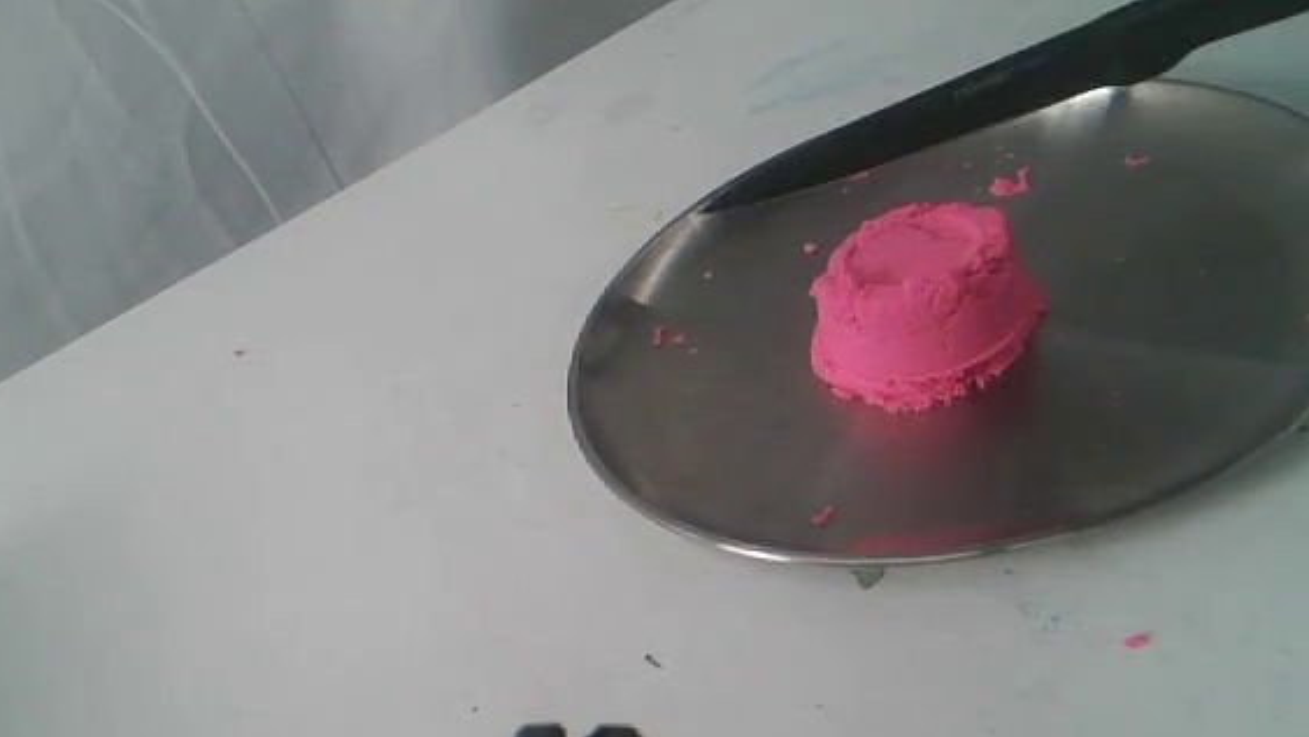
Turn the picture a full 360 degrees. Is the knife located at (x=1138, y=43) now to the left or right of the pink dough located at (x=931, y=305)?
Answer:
right
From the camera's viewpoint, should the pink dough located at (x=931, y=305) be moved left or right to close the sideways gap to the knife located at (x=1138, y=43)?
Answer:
right
